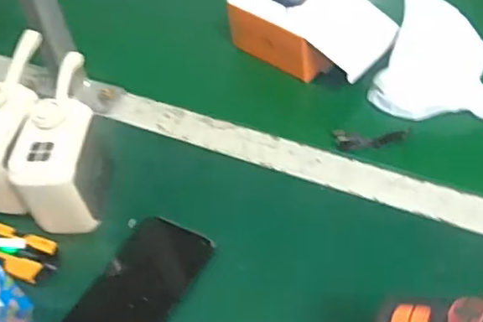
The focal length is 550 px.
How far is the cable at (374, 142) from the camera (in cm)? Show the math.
Endpoints: (331, 137), (406, 136)
Physical size ≈ 7.5 cm
Size in the image = √((406 − 331)² + (137 − 136)²) = 75 px
Distance = focal length × physical size / size in the image = 550 × 7.5 / 75 = 55.0 cm
